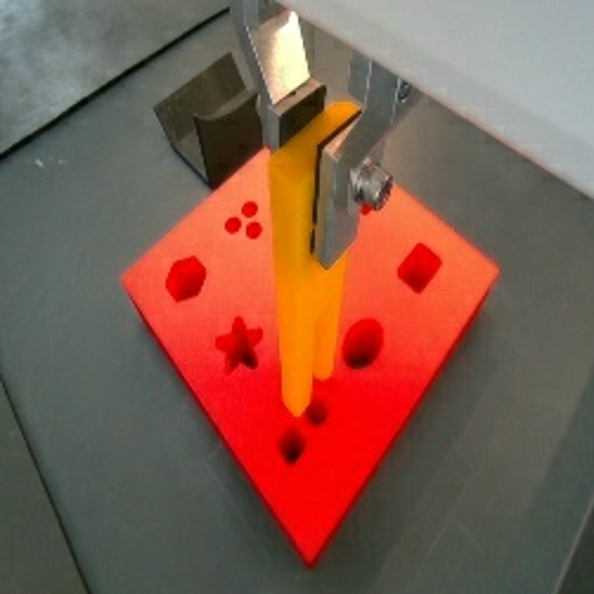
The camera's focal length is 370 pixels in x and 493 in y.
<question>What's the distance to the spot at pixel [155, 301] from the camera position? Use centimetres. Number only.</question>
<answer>30.3</answer>
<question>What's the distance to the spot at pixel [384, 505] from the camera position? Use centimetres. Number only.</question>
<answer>27.9</answer>
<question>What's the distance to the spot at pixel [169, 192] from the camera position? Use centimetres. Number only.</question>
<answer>42.5</answer>
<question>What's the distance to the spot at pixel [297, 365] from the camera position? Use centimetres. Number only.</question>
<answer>20.5</answer>
